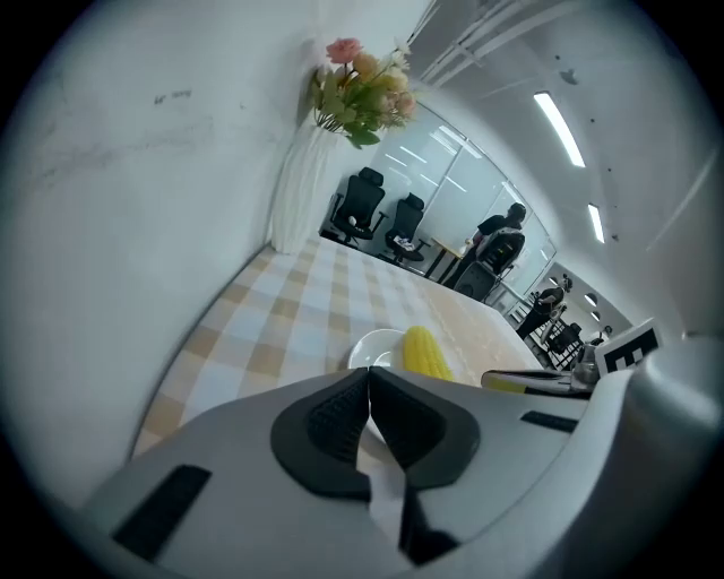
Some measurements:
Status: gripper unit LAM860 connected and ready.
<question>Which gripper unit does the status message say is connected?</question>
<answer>Unit LAM860</answer>
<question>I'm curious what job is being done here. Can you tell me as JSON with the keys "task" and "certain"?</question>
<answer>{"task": "possibly picking up or placing the yellow item by the white dish", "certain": false}</answer>
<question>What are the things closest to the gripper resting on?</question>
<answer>They're on a table covered with a beige and white checked cloth.</answer>
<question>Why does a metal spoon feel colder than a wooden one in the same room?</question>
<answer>Metal conducts heat away from your hand faster than wood does, so it feels colder even at the same temperature.</answer>
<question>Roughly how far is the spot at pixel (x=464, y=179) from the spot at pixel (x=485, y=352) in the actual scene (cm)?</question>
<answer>approx 295.9 cm</answer>
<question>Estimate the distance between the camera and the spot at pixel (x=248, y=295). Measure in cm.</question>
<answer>18.3 cm.</answer>
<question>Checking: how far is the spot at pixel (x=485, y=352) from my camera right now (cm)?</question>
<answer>Estimated at 32.4 cm.</answer>
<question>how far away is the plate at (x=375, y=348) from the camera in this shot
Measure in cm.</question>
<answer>Roughly 20.4 cm.</answer>
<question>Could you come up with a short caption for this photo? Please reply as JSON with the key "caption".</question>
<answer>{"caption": "A gripper reaches over a checked tablecloth towards a plate and a yellow ear of corn, with a vase of flowers nearby"}</answer>
